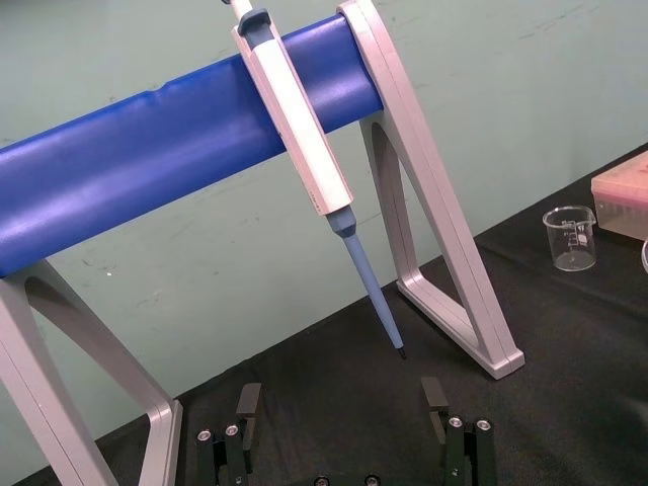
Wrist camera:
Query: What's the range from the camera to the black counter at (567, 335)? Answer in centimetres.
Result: 27.6
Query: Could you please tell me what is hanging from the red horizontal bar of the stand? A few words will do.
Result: The bar is blue; a pipette hangs there.
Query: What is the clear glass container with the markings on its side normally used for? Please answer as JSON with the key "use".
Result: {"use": "holding, mixing and roughly measuring liquids"}
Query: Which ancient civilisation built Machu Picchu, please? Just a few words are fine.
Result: The Inca civilisation
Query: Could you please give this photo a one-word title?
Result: Laboratory
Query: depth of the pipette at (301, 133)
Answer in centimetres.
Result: 22.7
